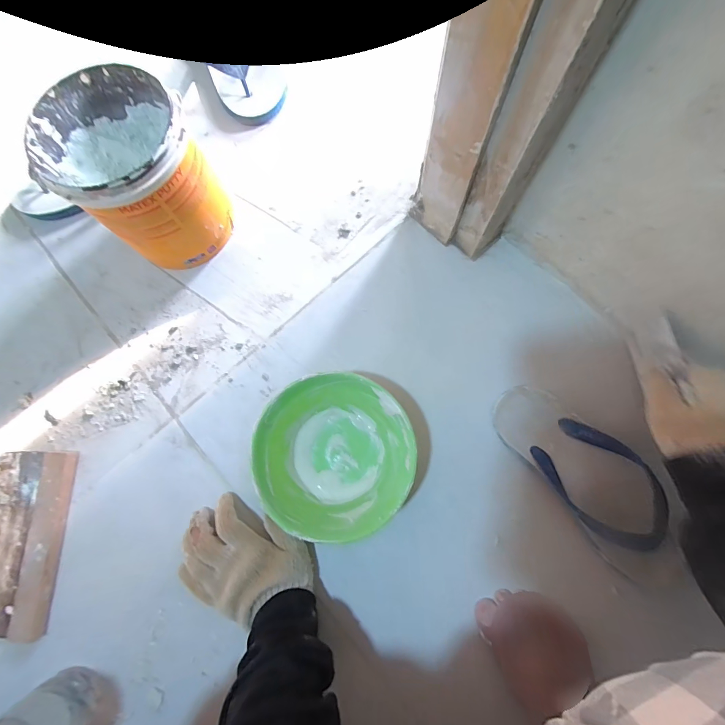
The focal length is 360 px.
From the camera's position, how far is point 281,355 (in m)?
0.471

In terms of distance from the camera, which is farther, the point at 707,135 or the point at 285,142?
the point at 285,142

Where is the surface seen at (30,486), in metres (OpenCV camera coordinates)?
(-0.409, 0.153, 0.446)

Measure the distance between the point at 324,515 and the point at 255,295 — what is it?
29.3 centimetres

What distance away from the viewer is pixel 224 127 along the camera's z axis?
0.549m

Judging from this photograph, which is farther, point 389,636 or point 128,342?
point 128,342

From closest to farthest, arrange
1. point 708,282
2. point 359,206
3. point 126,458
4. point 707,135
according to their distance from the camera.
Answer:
point 707,135
point 708,282
point 126,458
point 359,206

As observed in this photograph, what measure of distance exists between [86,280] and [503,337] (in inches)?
22.58

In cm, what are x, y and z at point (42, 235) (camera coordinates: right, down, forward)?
(-45.6, -18.1, 51.6)

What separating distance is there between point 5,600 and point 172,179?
509mm

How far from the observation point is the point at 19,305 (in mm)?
491

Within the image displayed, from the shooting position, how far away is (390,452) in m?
0.412

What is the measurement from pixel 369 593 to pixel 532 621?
0.556ft

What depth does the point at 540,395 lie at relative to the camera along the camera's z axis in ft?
1.401

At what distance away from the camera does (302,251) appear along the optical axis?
50.1cm

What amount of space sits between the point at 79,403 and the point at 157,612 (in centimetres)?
27.0

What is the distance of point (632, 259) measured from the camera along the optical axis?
363 millimetres

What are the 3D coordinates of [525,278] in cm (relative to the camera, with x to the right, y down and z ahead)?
(21.6, -11.2, 48.0)

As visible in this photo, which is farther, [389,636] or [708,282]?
[389,636]

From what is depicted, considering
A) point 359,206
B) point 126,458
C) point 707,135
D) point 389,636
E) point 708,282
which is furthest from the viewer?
point 359,206

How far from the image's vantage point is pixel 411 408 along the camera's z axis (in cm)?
43.6

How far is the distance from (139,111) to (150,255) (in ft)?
0.526

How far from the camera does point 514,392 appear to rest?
430mm
